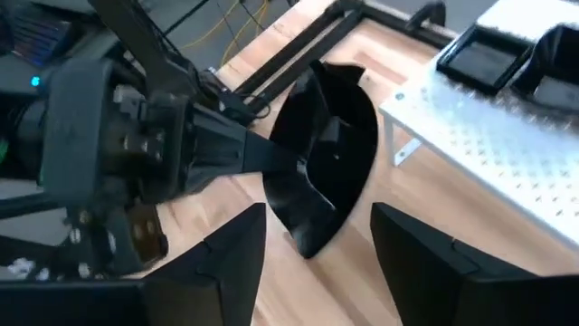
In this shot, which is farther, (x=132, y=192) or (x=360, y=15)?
(x=360, y=15)

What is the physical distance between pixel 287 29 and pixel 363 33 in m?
0.179

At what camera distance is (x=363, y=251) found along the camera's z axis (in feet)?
1.309

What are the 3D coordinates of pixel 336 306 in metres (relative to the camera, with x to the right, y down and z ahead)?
(0.054, 0.183, 0.378)

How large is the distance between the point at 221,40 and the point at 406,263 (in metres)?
2.538

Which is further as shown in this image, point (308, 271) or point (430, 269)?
point (308, 271)

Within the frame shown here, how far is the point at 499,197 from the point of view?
0.258 metres

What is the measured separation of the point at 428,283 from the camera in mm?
70

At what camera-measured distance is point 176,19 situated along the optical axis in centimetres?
268.1

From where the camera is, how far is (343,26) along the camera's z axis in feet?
1.946

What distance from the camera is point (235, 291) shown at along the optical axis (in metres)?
0.069

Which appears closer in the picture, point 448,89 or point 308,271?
point 448,89

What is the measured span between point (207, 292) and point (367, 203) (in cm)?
39.6

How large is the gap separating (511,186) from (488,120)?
0.069 meters

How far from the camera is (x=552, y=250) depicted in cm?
33.2

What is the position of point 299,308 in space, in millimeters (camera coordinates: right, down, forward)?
(6, 192, 392)

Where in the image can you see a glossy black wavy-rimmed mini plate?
(327, 154)

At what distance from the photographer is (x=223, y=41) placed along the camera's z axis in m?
2.312
